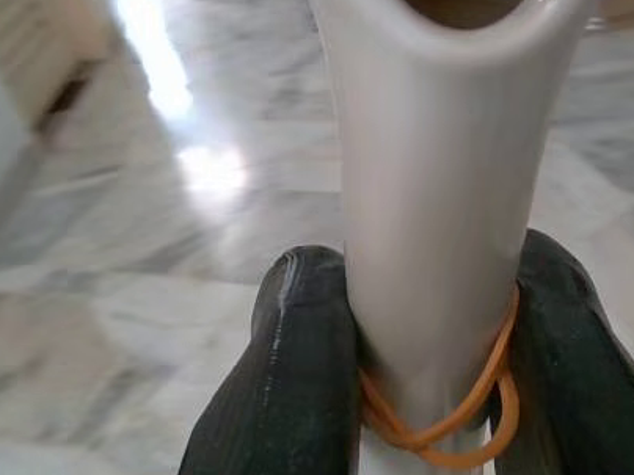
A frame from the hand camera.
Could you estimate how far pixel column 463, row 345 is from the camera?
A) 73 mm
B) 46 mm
A)
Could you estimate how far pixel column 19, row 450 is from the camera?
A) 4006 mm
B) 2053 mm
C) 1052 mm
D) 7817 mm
C)
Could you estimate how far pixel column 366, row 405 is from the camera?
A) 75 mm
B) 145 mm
A)
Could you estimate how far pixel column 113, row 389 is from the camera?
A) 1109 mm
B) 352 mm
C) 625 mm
A)
